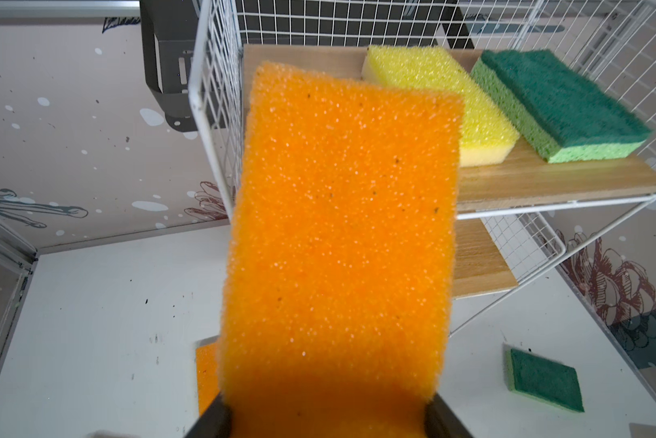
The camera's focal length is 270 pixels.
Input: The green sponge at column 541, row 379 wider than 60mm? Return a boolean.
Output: true
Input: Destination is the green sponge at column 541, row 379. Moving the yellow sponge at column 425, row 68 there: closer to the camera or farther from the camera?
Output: farther
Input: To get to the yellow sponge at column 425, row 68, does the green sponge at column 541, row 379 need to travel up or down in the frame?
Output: up
